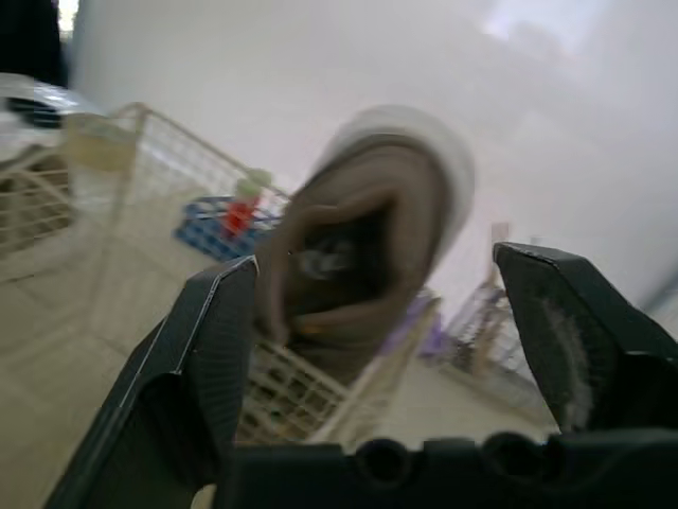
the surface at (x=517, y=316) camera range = 9 cm
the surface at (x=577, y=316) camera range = 7 cm
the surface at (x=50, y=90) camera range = 76 cm
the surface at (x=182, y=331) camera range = 7 cm
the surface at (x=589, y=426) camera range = 7 cm
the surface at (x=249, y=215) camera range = 59 cm
